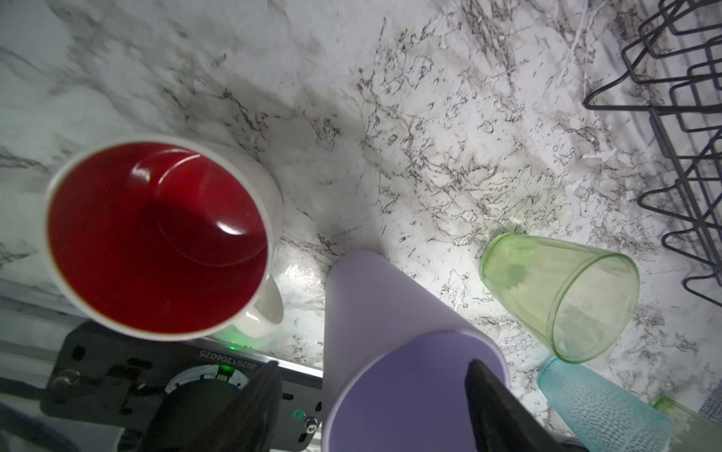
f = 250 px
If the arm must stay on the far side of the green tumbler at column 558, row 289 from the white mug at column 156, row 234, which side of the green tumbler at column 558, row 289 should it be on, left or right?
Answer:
right
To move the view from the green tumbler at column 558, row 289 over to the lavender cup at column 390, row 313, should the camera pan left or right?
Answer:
left
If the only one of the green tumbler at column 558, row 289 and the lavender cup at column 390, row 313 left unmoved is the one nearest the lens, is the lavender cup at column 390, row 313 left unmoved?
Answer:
yes
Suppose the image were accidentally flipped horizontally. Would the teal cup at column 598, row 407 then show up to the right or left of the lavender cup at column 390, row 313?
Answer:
left
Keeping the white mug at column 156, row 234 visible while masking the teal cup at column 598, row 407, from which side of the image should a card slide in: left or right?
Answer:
right
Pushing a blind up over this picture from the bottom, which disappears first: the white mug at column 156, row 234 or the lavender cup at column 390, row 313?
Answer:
the lavender cup
